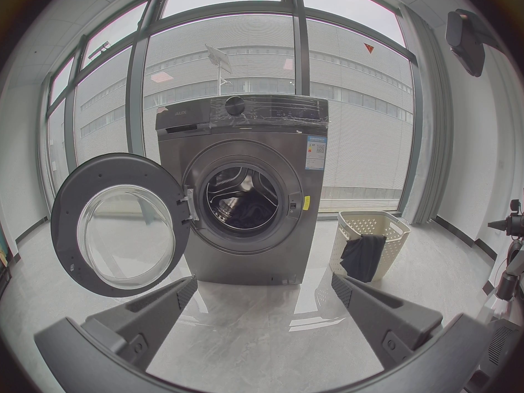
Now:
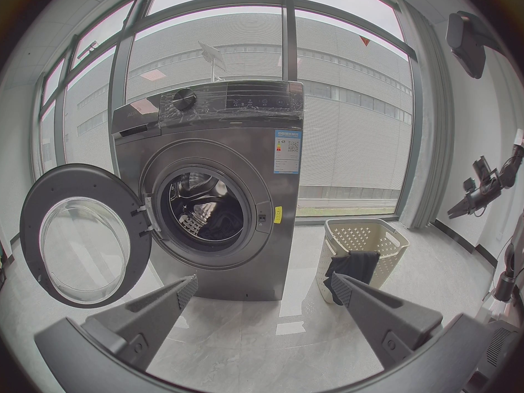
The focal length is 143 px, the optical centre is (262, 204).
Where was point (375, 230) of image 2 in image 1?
[380, 221]
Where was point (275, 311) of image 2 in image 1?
[296, 293]
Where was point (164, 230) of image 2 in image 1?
[202, 219]
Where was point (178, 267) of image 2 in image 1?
[211, 254]
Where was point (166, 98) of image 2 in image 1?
[216, 103]
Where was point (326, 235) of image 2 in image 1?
[340, 224]
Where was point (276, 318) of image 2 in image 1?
[297, 299]
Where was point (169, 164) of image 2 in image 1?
[216, 159]
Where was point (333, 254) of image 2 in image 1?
[347, 239]
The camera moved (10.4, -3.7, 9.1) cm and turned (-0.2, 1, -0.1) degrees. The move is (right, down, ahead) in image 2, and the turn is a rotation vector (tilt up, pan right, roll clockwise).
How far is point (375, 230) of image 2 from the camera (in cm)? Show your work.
Match in image 1: (380, 221)
Lens distortion: too large to triangulate
Estimated depth ≈ 65.6 cm
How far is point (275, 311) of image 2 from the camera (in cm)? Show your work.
Match in image 1: (296, 293)
Lens distortion: too large to triangulate
Estimated depth ≈ 56.1 cm
